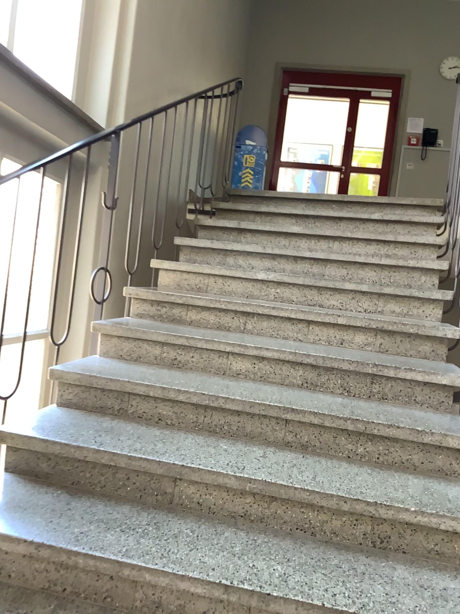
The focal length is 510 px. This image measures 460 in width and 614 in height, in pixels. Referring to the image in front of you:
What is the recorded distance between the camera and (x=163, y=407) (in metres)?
1.96

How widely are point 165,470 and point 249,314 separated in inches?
43.7

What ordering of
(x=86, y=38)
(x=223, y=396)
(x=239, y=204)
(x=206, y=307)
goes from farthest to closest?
(x=239, y=204), (x=86, y=38), (x=206, y=307), (x=223, y=396)

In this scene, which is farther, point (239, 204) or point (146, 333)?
point (239, 204)

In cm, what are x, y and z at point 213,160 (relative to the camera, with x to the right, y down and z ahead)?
(-12, -104, 382)

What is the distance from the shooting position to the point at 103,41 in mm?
2949

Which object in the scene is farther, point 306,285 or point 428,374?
point 306,285

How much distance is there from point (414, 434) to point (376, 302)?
0.95m

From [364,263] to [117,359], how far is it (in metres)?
1.50

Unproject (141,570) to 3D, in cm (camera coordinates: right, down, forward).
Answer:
(-23, 71, 135)

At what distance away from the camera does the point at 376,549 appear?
1507mm

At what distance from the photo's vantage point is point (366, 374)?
2094 millimetres

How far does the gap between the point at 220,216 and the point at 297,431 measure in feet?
7.15

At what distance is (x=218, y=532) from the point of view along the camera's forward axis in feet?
4.93

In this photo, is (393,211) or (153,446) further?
(393,211)

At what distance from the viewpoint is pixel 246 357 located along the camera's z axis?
2.22 metres

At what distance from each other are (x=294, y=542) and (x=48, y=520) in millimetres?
720

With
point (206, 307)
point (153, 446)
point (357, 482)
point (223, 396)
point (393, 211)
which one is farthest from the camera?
point (393, 211)

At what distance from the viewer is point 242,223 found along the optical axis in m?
3.58

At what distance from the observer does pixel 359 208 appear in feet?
11.6

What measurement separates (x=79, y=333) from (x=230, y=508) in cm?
119

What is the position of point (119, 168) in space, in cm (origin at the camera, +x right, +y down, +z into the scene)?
(-66, -80, 308)

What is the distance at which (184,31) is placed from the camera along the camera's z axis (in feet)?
13.3
